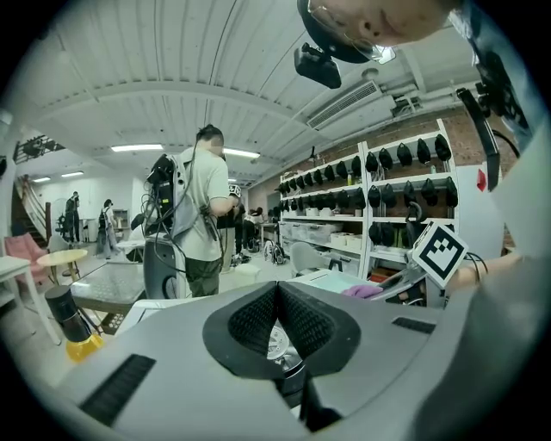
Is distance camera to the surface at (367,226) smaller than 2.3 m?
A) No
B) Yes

B

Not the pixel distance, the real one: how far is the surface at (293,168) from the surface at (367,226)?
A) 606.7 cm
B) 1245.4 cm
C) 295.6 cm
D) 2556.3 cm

C

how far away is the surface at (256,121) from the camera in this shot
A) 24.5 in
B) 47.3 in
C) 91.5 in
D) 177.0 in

C

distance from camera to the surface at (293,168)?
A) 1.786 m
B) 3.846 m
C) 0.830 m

B

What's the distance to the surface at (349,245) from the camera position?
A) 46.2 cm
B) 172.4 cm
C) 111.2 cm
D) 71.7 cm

B

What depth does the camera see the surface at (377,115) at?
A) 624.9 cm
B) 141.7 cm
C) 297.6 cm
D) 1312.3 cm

B

